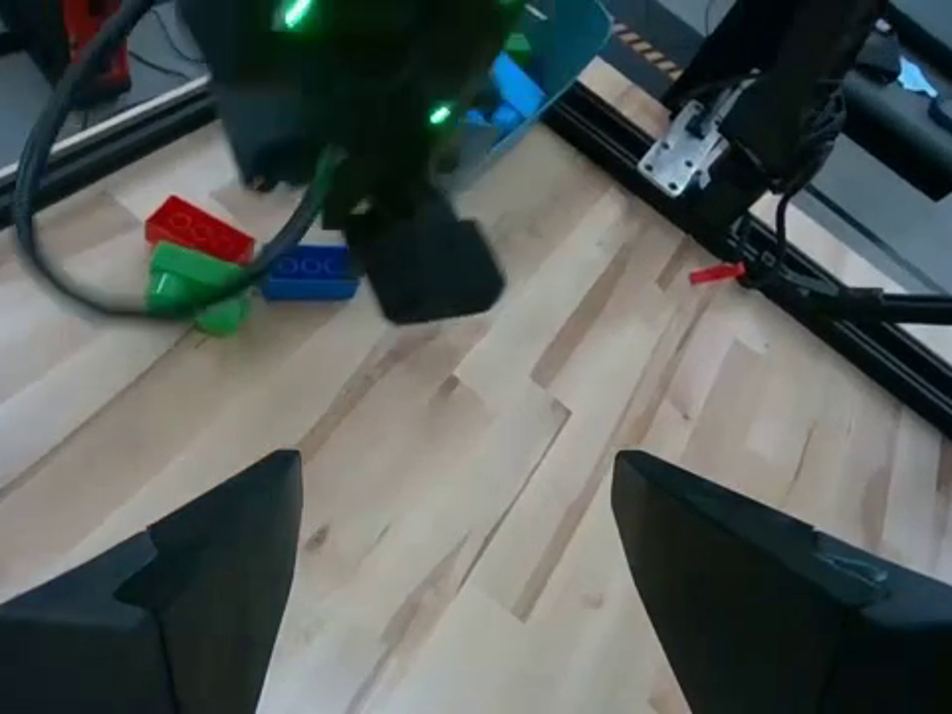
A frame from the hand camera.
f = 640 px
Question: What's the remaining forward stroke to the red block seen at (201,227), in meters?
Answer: 0.334 m

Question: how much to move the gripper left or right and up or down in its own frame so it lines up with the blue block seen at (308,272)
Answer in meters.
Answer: left by 0.076 m, then down by 0.036 m

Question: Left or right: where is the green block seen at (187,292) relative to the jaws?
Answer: left

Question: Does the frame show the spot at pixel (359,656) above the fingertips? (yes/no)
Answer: no

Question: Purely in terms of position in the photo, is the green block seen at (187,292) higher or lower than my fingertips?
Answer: higher

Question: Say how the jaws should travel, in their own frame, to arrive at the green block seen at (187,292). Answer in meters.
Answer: left by 0.144 m, then down by 0.039 m, then forward by 0.291 m

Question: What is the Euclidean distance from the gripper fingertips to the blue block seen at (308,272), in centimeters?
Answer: 34.8 cm

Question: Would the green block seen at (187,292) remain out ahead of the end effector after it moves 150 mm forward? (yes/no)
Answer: yes

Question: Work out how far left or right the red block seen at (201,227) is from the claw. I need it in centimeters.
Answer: left by 14.5 cm

